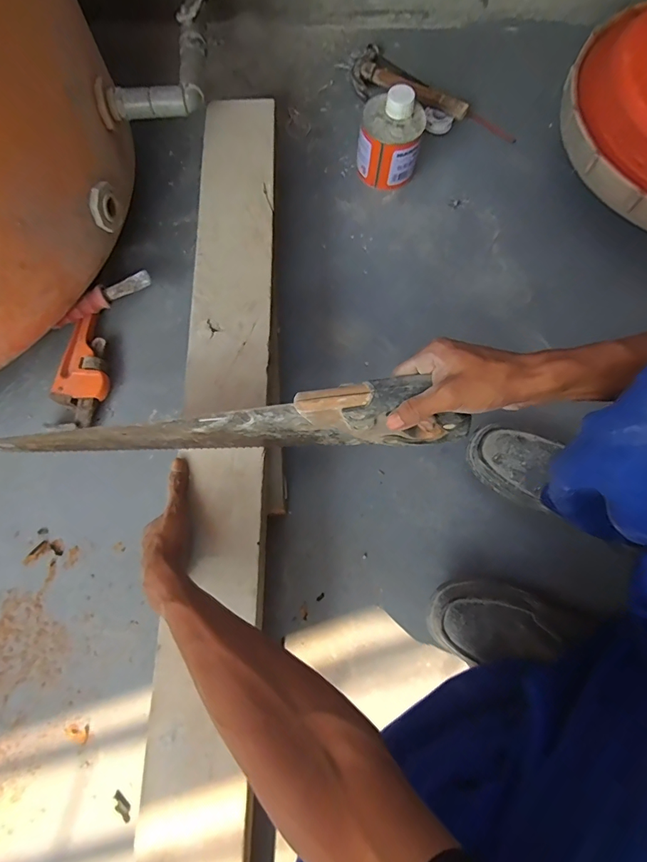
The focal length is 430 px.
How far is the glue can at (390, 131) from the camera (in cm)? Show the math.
Edge pixels: (401, 83), (380, 190)
Physical span: about 17.3 cm
Span in the image = sqrt((401 - 380)^2 + (190 - 83)^2) = 109 px
Depth = focal length * physical span / span in the image = 430 * 17.3 / 109 = 68.2 cm
